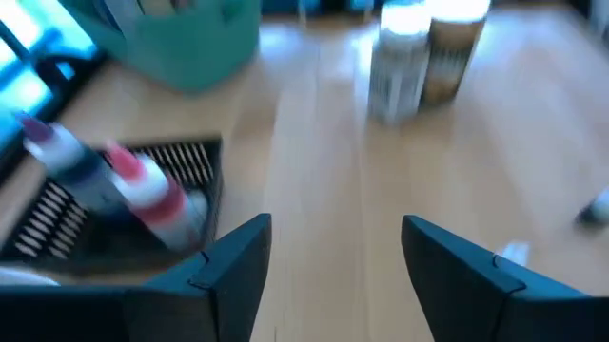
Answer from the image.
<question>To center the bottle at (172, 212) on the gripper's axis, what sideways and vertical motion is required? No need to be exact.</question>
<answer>Left by 10 cm and down by 4 cm</answer>
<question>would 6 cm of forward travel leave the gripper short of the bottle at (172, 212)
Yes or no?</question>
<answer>Yes</answer>
